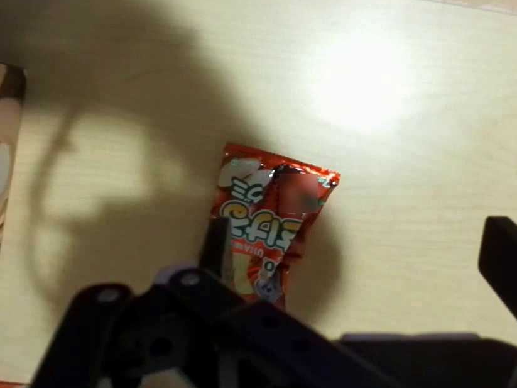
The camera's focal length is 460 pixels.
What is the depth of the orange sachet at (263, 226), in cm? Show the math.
Real size: about 8.8 cm
Opposite edges: (211, 211), (306, 240)
Size in the image = sqrt((306 - 211)^2 + (240 - 211)^2) = 99 px
Depth = focal length * real size / size in the image = 460 * 8.8 / 99 = 40.9 cm
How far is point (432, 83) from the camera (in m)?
0.391
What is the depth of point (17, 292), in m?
0.425
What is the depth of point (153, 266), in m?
0.420
